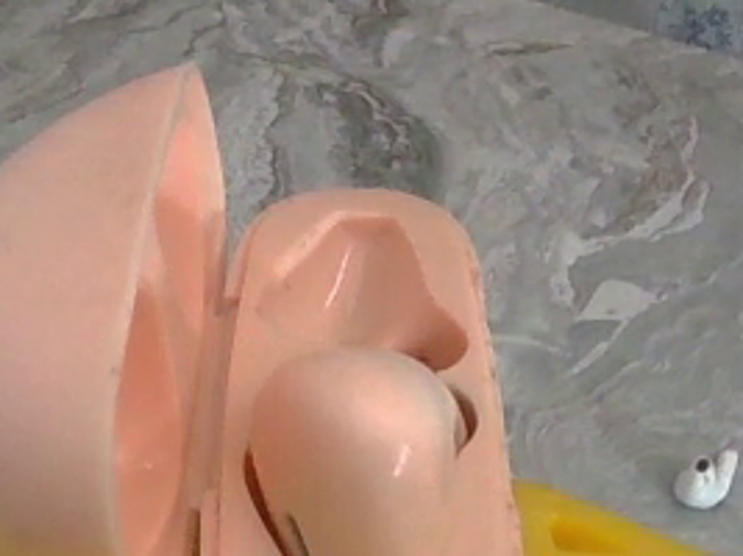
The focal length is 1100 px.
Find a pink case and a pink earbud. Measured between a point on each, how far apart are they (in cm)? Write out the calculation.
Pink case: pixel (93, 360), depth ≈ 5.4 cm
Pink earbud: pixel (360, 429), depth ≈ 5.9 cm
Gap across the image ≈ 1.4 cm
Depth gap = 5.9 − 5.4 = 0.5 cm
Total distance = √(gap across the image² + depth gap²) = √(1.4² + 0.5²) = 1.5 cm
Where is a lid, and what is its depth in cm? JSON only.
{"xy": [68, 296], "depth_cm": 5.6}
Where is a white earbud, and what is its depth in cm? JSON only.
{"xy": [705, 479], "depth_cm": 34.7}
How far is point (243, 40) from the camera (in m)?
0.541
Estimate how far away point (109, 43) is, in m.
0.522
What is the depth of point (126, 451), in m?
0.061
